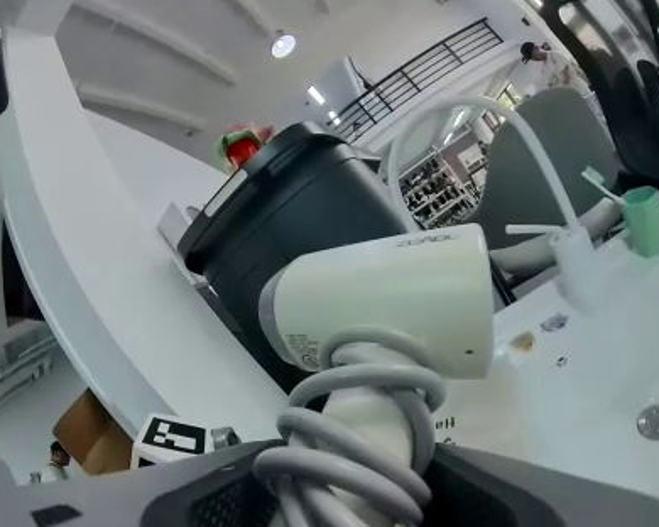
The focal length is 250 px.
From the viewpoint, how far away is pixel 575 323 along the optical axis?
265 mm

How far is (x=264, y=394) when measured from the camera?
53.7cm

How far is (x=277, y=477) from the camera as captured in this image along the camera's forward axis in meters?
0.070

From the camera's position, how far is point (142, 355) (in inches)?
15.39

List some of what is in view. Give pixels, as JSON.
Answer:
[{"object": "gray cord", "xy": [354, 438]}]

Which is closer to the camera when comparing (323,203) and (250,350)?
(323,203)

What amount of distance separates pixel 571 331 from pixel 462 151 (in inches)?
254.55

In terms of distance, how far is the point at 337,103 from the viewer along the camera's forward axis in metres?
6.107

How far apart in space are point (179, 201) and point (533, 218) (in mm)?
2294

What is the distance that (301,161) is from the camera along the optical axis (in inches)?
22.53

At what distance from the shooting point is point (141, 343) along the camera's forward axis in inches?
15.91

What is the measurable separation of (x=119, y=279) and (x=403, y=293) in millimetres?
574

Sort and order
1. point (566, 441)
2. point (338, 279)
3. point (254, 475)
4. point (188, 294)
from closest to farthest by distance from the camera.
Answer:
point (254, 475) → point (338, 279) → point (566, 441) → point (188, 294)

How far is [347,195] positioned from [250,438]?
1.815 ft

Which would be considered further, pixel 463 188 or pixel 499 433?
pixel 463 188

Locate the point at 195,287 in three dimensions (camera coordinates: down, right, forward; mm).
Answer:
(51, -333, 602)

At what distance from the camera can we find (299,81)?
18.206 feet

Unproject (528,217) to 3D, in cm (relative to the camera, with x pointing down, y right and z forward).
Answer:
(-12.7, 45.2, 50.1)
